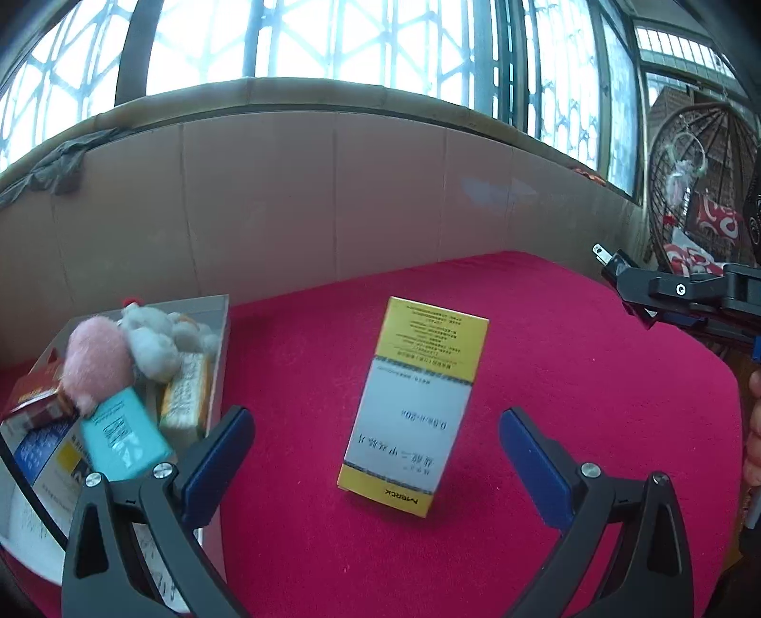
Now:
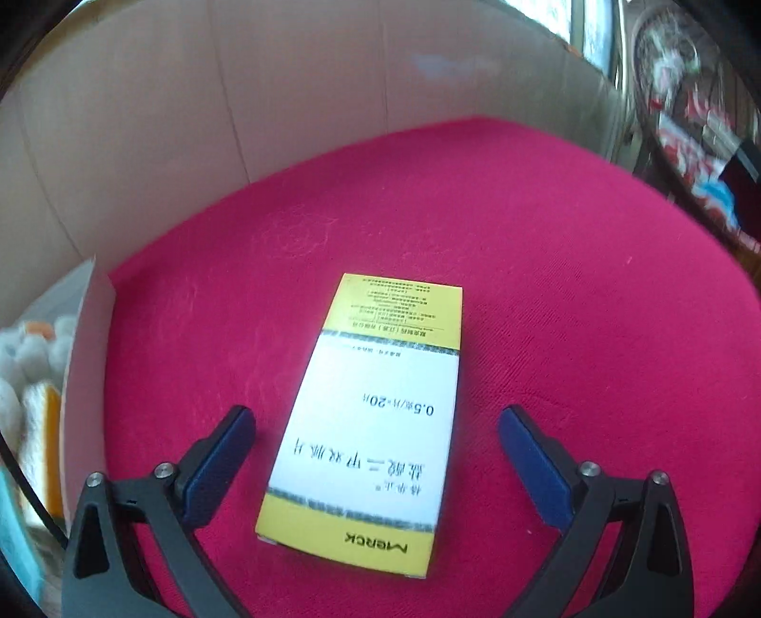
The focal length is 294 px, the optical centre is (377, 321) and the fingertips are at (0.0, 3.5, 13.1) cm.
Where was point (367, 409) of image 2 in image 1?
[403, 420]
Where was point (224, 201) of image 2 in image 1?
[319, 285]
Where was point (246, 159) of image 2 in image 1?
[337, 258]
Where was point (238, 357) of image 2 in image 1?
[338, 381]
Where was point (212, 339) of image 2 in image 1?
[321, 369]
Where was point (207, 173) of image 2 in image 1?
[310, 262]
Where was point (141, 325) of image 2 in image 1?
[263, 348]
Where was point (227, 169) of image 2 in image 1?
[324, 260]
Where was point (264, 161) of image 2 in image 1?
[350, 265]
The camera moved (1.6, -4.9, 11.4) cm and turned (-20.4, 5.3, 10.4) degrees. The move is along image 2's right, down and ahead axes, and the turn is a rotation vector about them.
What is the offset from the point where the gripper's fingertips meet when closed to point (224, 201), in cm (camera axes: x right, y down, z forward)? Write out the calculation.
In image 1: (319, 285)
Lens distortion: too large to triangulate
Depth ≈ 24.8 cm
Right of the camera ≈ -15.4 cm
Down from the camera ≈ -12.1 cm
Offset = (right, down, depth) - fingertips = (-15.4, -12.1, 24.8) - (0.0, 3.5, 13.1) = (-15.4, -15.6, 11.7) cm
If I closed now, would that point be between the fingertips? no
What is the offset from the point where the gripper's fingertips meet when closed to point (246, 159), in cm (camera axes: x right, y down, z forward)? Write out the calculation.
In image 1: (337, 258)
Lens distortion: too large to triangulate
Depth ≈ 24.6 cm
Right of the camera ≈ -13.4 cm
Down from the camera ≈ -16.6 cm
Offset = (right, down, depth) - fingertips = (-13.4, -16.6, 24.6) - (0.0, 3.5, 13.1) = (-13.4, -20.1, 11.5) cm
If I closed now, would that point be between the fingertips? no
